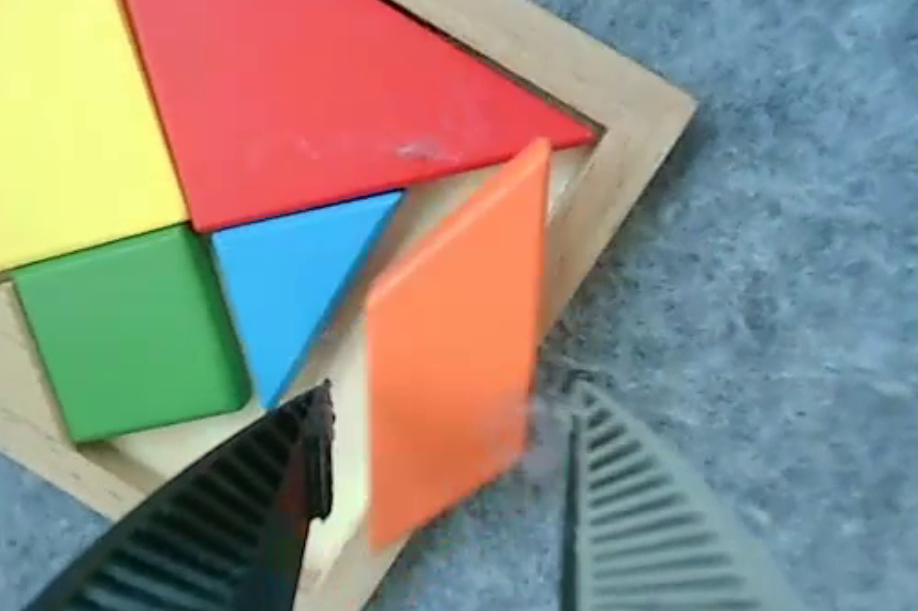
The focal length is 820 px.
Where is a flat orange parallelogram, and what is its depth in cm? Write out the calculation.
Pixel: (456, 333)
Edge pixels: (368, 338), (536, 348)
Apparent size = √((536 − 368)² + (348 − 338)²) = 168 px
Physical size ≈ 2.4 cm
Distance = focal length × physical size ÷ apparent size = 820 × 2.4 ÷ 168 = 11.7 cm
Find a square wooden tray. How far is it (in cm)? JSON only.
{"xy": [635, 127], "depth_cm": 12.5}
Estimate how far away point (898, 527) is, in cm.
14.2
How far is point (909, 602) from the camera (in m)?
0.145
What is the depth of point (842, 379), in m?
0.137
